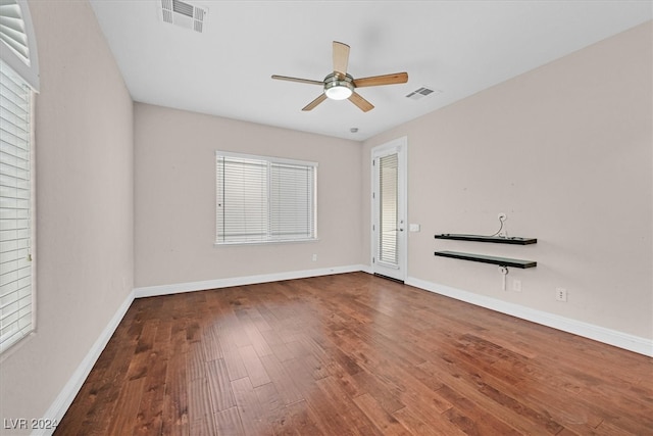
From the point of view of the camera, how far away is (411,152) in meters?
4.60

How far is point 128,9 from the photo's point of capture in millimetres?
2170

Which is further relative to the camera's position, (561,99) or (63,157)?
(561,99)

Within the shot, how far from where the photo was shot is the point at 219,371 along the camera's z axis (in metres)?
2.05

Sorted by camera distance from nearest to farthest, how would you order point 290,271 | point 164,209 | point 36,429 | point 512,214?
point 36,429
point 512,214
point 164,209
point 290,271

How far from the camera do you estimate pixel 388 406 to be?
166 cm

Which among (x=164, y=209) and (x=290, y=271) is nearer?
(x=164, y=209)

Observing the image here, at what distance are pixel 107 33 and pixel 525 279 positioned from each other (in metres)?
4.88

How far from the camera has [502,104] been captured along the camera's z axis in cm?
334

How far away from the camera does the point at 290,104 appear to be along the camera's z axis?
3914mm

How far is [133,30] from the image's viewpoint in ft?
7.89

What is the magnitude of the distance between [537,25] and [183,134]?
173 inches

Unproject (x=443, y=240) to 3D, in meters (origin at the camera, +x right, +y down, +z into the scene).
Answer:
(1.75, 0.34, 4.09)

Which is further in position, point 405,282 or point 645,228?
point 405,282

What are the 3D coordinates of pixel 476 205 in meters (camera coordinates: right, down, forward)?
(2.01, -0.16, 3.64)

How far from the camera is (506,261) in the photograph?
307cm

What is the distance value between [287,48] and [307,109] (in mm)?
787

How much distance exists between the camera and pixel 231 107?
405 cm

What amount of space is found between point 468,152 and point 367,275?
284cm

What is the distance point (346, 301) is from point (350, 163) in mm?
3035

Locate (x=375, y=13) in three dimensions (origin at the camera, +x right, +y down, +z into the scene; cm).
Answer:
(40, -164, 219)

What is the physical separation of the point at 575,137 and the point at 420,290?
2680mm

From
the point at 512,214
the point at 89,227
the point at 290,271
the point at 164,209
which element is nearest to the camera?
the point at 89,227
